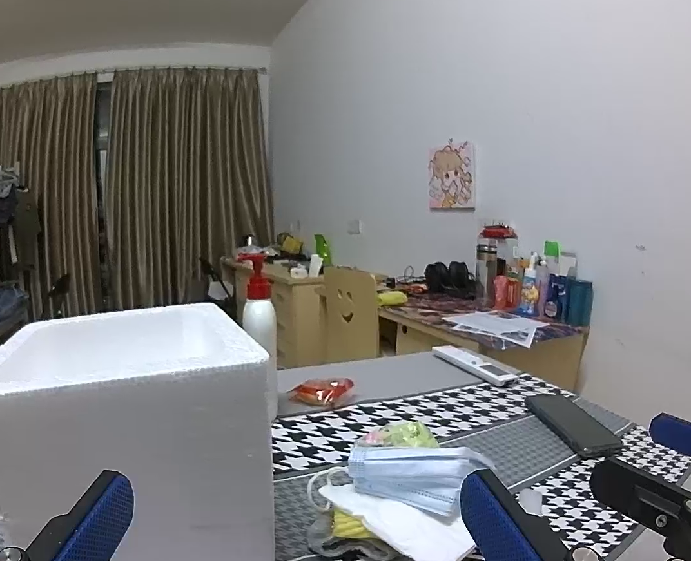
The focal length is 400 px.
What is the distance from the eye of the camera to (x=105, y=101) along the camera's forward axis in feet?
10.492

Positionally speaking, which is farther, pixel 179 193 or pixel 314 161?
pixel 179 193

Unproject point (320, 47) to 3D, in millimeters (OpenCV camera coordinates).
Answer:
(-134, -1897, 2812)

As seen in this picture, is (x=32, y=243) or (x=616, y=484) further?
(x=32, y=243)

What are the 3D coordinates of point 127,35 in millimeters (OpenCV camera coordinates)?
(-1997, -2599, 2991)

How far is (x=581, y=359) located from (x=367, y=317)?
76.6 centimetres

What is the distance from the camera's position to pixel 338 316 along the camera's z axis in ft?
4.814

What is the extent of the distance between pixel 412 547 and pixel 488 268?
1.272 metres

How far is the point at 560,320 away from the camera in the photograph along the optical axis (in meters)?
1.180

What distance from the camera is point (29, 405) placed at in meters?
0.132

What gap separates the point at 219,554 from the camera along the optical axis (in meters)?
0.187

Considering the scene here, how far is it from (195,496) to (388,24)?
252.2 cm

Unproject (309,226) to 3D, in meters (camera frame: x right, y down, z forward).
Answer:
(-0.288, -0.445, 3.224)

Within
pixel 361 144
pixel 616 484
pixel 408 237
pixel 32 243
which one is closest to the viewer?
pixel 616 484

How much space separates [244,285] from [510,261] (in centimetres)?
203.6

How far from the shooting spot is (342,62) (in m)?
2.533

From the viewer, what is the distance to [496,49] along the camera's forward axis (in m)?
1.402

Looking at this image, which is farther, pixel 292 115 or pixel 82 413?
pixel 292 115

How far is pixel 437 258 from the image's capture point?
1.866 meters

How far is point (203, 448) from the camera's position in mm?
178

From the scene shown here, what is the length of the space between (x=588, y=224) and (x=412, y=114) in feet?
3.681

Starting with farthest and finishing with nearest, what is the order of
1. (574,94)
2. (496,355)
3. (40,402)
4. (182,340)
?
(574,94)
(496,355)
(182,340)
(40,402)

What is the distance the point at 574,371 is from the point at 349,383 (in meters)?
1.003
